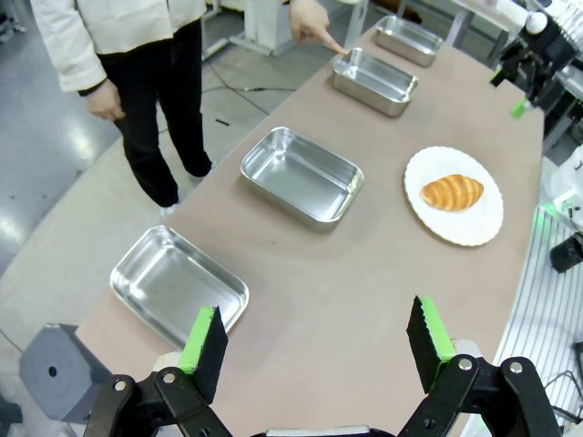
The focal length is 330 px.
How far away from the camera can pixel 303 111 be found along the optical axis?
0.67 metres

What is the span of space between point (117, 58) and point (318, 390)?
0.85 metres

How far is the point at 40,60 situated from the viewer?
2.12 meters

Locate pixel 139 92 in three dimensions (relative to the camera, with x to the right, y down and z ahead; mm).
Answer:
(-441, -381, 840)

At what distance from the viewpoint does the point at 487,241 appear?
54.1 centimetres

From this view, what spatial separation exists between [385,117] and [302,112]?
0.18 meters

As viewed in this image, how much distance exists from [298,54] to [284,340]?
2196 millimetres

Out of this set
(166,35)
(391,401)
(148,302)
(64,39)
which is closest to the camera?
(391,401)

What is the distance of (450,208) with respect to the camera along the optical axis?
564 mm

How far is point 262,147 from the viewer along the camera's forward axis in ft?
1.84

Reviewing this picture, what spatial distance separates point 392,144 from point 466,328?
0.39 metres

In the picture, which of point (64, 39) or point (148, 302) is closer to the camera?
point (148, 302)

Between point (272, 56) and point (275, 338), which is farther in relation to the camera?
point (272, 56)

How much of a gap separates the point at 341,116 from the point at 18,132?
2.39 meters

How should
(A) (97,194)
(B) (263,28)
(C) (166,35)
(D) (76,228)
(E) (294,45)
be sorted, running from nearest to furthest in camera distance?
(C) (166,35) < (D) (76,228) < (A) (97,194) < (B) (263,28) < (E) (294,45)

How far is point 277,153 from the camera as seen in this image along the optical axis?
0.59 m

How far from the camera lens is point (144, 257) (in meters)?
0.47

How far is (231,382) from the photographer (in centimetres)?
42.5

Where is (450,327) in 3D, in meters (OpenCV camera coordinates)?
(0.260, 0.170, 0.481)

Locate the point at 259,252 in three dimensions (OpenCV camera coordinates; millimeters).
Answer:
(-51, 46, 518)

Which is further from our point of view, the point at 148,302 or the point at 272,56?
the point at 272,56

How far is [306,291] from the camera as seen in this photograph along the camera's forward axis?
19.48 inches

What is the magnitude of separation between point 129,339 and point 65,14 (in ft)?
2.12
